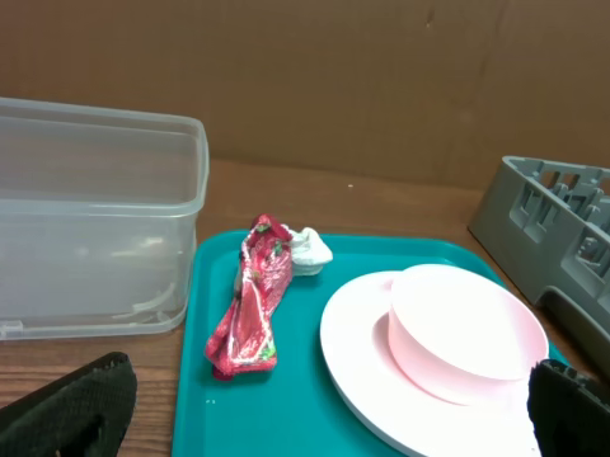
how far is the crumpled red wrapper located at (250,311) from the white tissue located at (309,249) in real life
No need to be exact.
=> About 4 inches apart.
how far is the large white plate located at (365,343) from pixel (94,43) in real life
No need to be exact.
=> About 19 inches apart.
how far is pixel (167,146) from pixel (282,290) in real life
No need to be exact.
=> About 7 inches apart.
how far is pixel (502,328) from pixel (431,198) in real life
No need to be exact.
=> About 13 inches apart.
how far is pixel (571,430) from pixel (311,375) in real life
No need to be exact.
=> About 9 inches apart.
